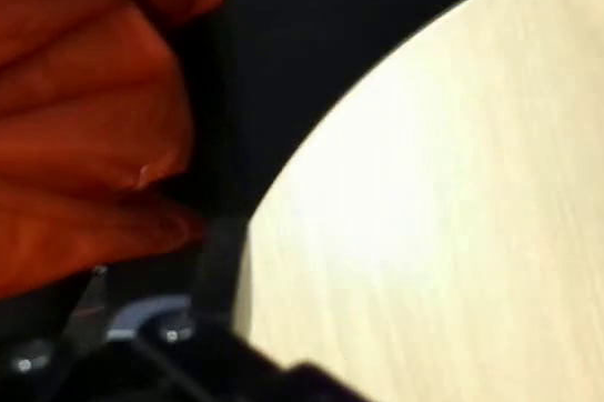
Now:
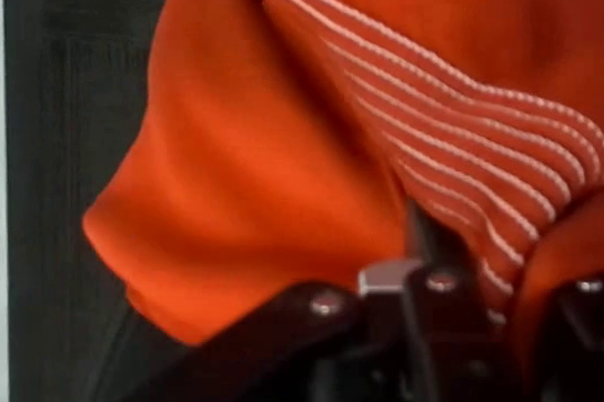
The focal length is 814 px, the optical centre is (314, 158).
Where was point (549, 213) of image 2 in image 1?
moved
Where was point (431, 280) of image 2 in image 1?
on the gripper
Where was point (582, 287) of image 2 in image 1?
on the gripper
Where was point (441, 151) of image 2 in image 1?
out of view
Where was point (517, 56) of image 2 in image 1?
out of view
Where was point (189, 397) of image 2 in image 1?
on the gripper
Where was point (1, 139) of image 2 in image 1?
out of view
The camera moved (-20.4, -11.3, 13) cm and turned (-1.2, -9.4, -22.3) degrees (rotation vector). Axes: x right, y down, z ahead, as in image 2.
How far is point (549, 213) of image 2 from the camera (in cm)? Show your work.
Same point in image 1: it moved, so can't triangulate
Depth by eye: about 14.1 cm
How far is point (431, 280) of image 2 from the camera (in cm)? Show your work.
Same point in image 1: it moves with the camera, so can't triangulate
Depth by eye: about 12.8 cm
